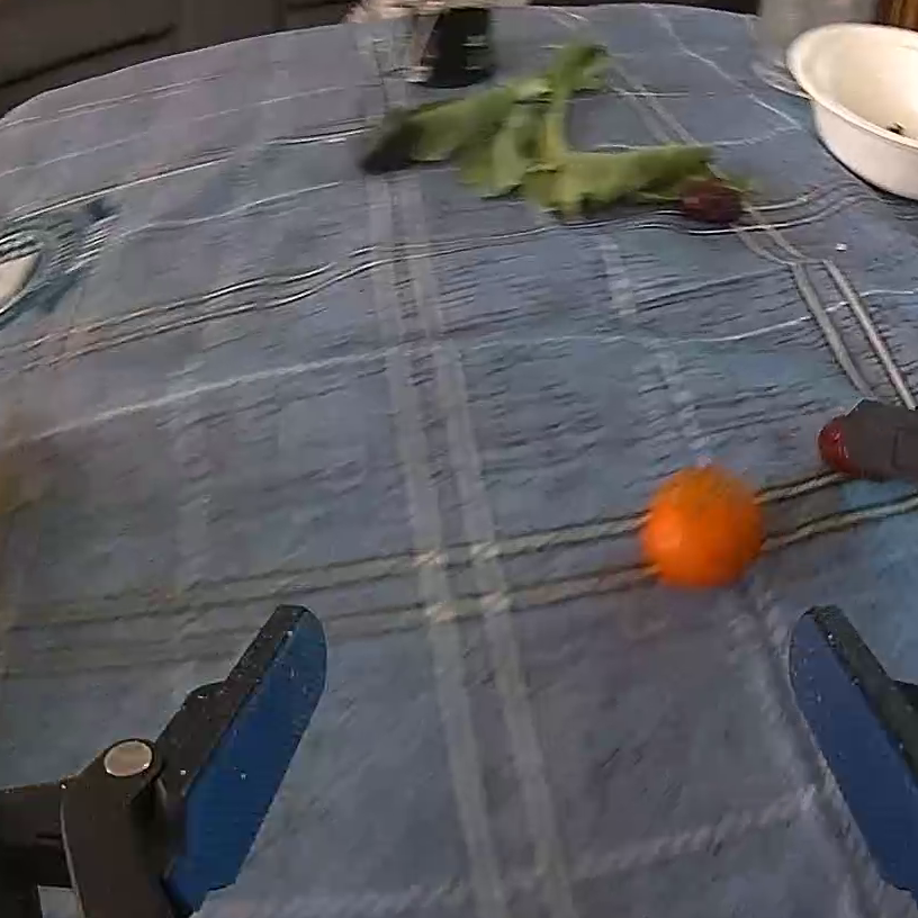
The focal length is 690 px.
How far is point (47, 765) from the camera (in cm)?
13.0
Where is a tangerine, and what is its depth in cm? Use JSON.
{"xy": [703, 529], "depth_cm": 16.5}
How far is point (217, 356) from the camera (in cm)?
23.1
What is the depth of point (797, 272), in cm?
26.3
